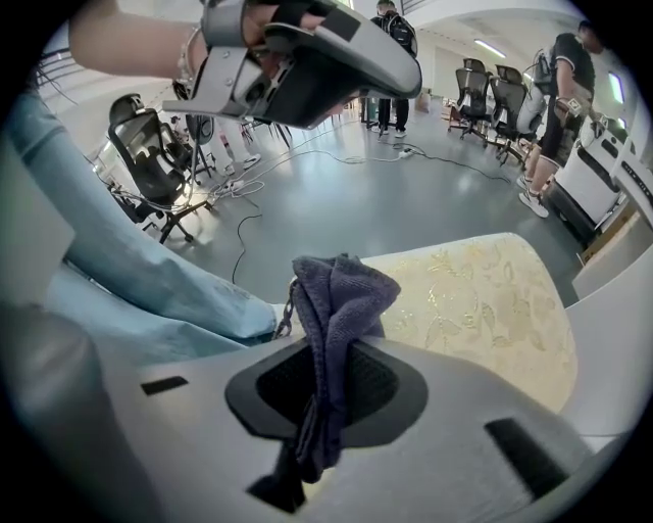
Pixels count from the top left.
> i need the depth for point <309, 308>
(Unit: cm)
Point <309, 308> sits about 9.7 centimetres away.
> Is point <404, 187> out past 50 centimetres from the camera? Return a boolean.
True
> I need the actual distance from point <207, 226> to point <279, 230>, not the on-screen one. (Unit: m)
roughly 0.711 metres
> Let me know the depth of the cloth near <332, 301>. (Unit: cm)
Approximately 9.7 centimetres.
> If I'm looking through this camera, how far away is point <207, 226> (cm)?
It's about 102.9 centimetres away.
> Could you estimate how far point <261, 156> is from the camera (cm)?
Approximately 170.3 centimetres.
